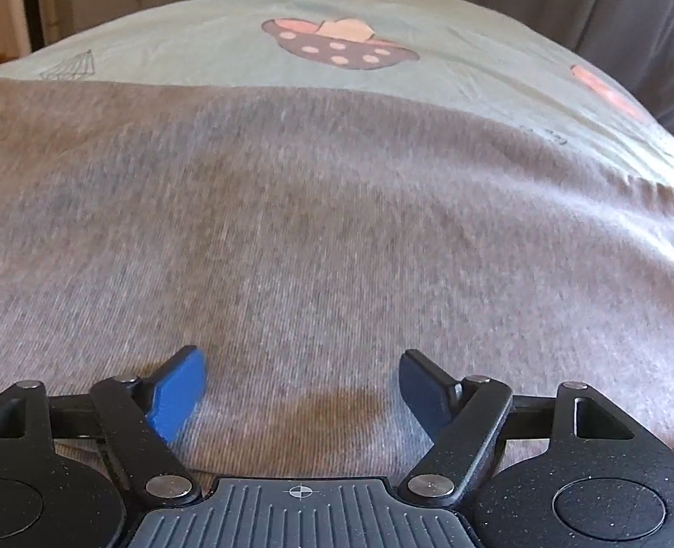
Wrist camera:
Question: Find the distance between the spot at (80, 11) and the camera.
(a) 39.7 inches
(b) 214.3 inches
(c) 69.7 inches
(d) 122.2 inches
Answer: (a) 39.7 inches

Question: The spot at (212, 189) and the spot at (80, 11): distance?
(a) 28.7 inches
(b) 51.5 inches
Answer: (b) 51.5 inches

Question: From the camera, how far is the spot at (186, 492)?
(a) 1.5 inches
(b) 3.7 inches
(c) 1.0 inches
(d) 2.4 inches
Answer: (d) 2.4 inches

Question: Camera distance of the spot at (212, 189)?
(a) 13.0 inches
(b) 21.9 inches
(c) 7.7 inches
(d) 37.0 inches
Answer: (c) 7.7 inches

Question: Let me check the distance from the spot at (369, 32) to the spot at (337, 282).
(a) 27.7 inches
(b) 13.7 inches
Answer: (b) 13.7 inches

